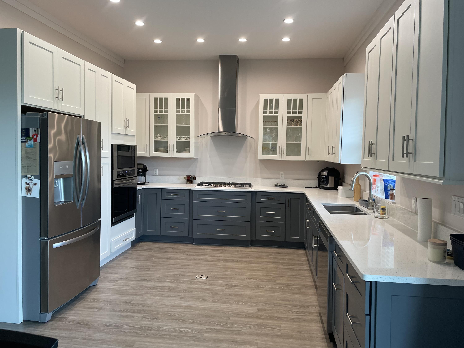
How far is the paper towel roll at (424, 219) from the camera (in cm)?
239.1
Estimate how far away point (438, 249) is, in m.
1.837
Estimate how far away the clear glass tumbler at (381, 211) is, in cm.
318.1
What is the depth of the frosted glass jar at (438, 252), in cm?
188.1
